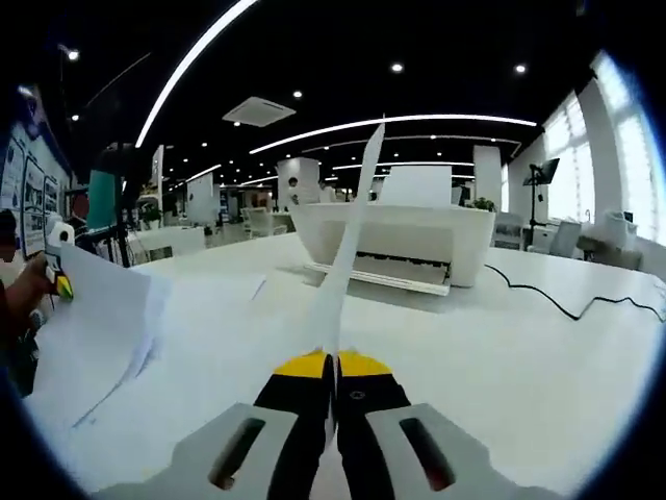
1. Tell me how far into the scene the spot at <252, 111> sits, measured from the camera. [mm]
2779 mm.
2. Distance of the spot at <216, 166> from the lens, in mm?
4793 mm.
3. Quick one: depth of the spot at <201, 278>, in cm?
43.6 cm.
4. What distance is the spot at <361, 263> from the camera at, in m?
0.488 m.
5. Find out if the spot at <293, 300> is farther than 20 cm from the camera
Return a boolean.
True
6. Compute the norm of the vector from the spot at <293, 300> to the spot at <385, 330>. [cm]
15.6 cm.
